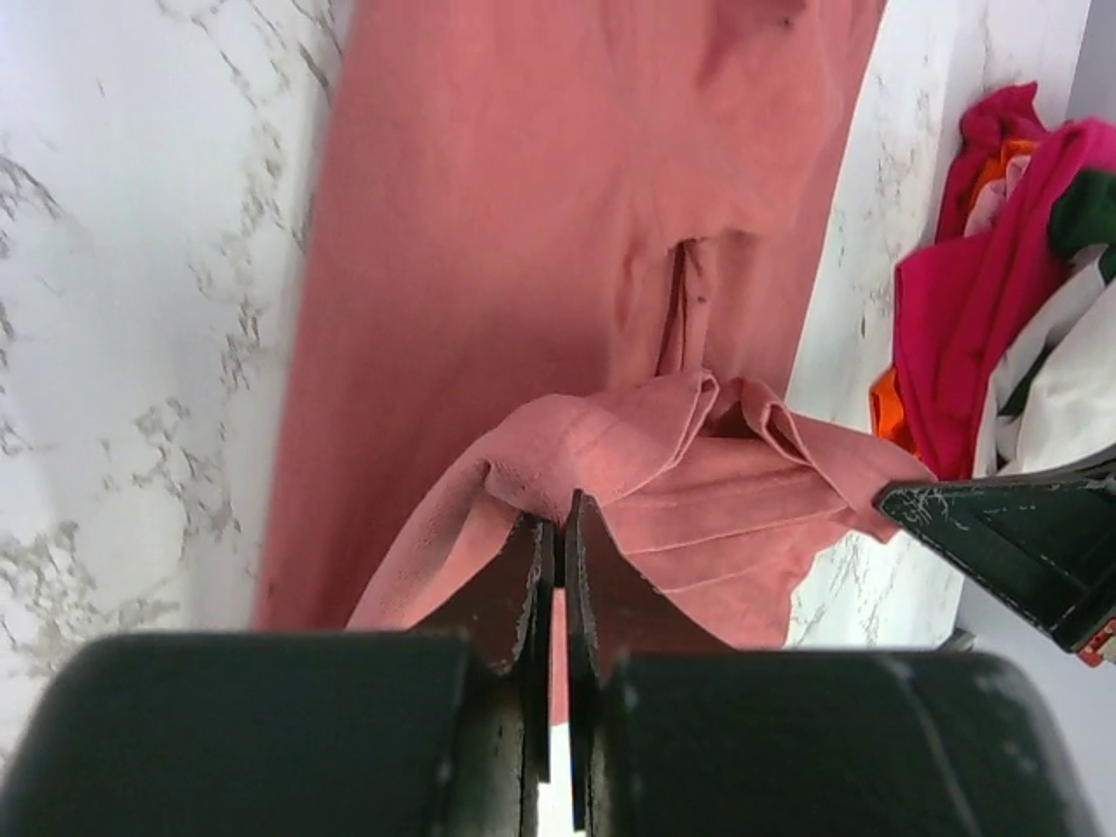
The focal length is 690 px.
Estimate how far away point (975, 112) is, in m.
0.408
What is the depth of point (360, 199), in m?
0.188
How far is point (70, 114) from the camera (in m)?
0.144
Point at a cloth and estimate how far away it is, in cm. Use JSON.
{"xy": [998, 274], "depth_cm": 39.7}
